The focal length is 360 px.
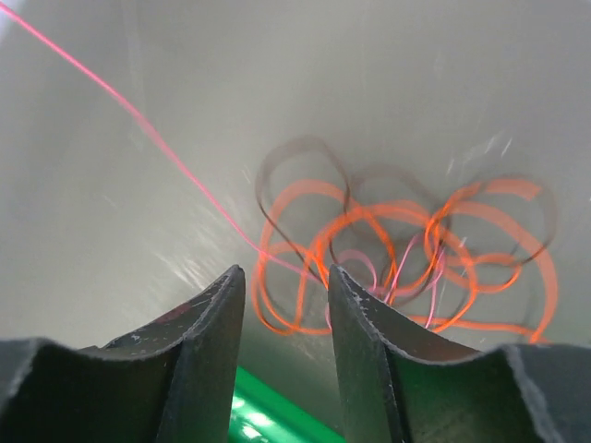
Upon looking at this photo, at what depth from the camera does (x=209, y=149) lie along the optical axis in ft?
0.990

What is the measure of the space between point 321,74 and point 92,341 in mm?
297

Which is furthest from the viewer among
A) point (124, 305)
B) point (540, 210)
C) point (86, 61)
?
point (86, 61)

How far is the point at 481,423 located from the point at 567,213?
0.824 ft

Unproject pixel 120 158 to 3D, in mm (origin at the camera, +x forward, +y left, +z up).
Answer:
(324, 157, 60)

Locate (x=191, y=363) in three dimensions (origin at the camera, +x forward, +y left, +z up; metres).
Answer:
(0.070, 0.020, -0.027)

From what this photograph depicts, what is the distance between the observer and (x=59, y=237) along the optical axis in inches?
13.12

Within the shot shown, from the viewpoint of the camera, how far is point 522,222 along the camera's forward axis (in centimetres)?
23.8

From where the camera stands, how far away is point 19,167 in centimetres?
35.4

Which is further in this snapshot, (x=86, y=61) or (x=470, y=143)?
(x=86, y=61)

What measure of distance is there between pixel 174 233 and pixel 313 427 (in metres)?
0.182

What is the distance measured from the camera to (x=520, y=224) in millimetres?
238

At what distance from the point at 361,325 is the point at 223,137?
0.245 metres

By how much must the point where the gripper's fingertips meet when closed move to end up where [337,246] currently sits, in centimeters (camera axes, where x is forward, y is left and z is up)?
(11.8, -3.5, 0.4)

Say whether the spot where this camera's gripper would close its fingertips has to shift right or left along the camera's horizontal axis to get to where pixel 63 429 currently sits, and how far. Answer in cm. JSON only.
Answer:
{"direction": "left", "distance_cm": 1.9}

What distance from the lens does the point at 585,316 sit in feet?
0.736

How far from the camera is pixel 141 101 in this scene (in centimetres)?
32.4

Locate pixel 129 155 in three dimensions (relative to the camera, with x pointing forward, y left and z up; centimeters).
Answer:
(32.2, 14.8, 6.2)

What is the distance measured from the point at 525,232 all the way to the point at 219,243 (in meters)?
0.221

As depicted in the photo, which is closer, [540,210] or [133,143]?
[540,210]

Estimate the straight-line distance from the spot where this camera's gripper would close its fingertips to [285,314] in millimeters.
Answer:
132

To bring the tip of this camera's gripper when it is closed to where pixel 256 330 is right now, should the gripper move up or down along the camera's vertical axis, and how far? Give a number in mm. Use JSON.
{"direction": "down", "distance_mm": 61}

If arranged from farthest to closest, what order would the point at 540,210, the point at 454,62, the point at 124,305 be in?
1. the point at 124,305
2. the point at 454,62
3. the point at 540,210

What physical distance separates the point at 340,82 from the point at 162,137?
158 millimetres

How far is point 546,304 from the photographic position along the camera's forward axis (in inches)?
9.07

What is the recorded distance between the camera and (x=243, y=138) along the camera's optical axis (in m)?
0.295
